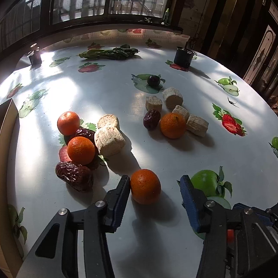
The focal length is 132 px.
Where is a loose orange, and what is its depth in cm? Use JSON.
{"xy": [146, 186], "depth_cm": 10.4}
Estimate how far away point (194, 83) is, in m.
0.302
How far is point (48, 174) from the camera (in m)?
0.114
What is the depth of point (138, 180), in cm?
10.7
